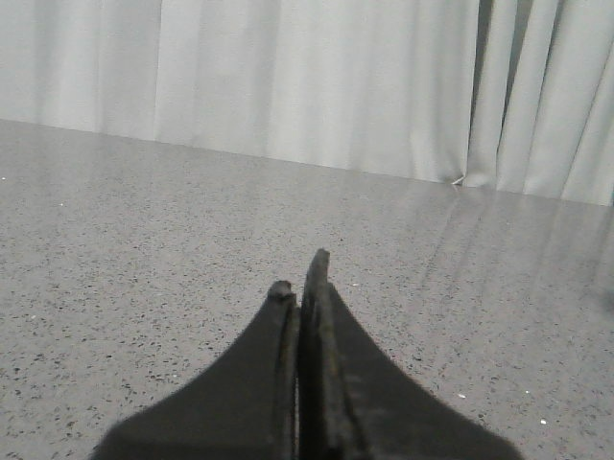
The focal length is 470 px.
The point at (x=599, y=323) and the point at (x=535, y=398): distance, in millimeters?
roughly 148 millimeters
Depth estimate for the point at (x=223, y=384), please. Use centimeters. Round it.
I'd estimate 7 centimeters.
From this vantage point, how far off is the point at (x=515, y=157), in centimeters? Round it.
80 centimeters from the camera.
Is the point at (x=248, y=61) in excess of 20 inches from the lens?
yes
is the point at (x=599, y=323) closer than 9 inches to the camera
no
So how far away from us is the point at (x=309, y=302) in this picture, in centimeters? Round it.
Looks like 12 centimeters.
